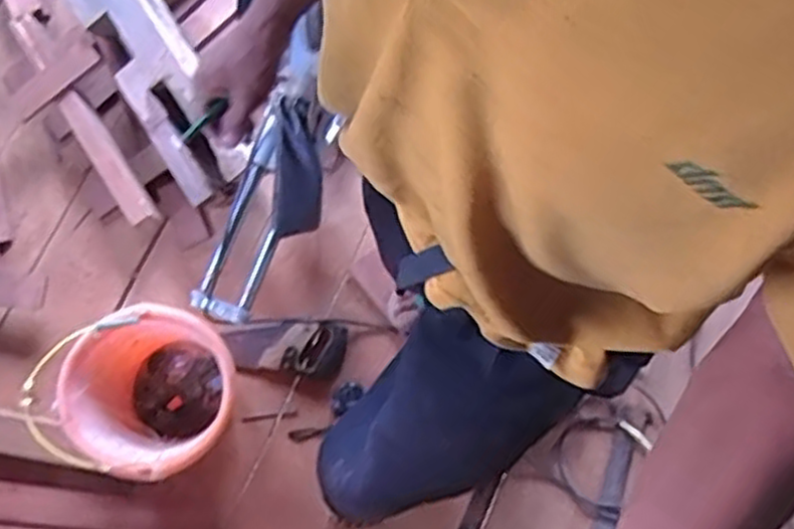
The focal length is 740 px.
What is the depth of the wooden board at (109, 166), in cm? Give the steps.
Edge pixels: (65, 93), (145, 220)
Physical span ≈ 29.2 cm
Apparent span = √((145 − 65)² + (220 − 93)²) = 150 px
Depth = focal length × physical span ÷ apparent span = 740 × 29.2 ÷ 150 = 144.1 cm
